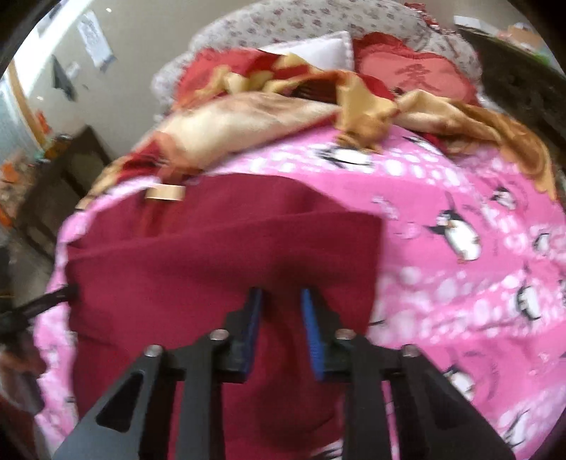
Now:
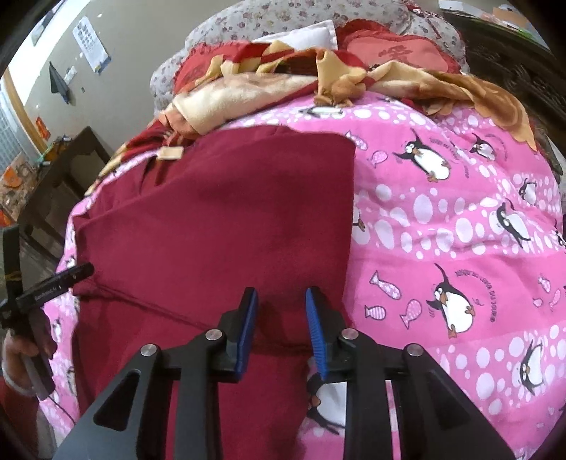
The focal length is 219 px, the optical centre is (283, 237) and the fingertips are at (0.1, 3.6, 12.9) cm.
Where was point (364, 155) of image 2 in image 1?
[395, 227]
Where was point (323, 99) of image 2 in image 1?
[347, 140]
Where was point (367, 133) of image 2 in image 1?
[400, 197]
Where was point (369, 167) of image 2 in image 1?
[400, 244]
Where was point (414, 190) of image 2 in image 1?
[442, 273]
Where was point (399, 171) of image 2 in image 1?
[430, 250]
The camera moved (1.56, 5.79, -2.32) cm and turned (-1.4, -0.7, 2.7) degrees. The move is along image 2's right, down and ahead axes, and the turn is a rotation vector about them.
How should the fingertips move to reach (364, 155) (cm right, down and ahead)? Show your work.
Same point in image 1: (395, 227)
Lens distortion: too large to triangulate
Estimated depth ≈ 17.5 cm
Right of the camera ≈ 7.2 cm
Down from the camera ≈ -7.3 cm
From the fingertips = (right, down, depth) - fingertips = (7.2, -7.3, 17.5) - (0.1, 3.6, 12.9) = (7.1, -10.9, 4.6) cm
Would the fingertips close on that exact spot? no
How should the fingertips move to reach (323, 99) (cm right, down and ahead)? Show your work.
Same point in image 1: (347, 140)
Lens distortion: too large to triangulate
Estimated depth ≈ 22.2 cm
Right of the camera ≈ 4.8 cm
Down from the camera ≈ -16.6 cm
From the fingertips = (right, down, depth) - fingertips = (4.8, -16.6, 22.2) - (0.1, 3.6, 12.9) = (4.7, -20.2, 9.3) cm
Would the fingertips close on that exact spot? no
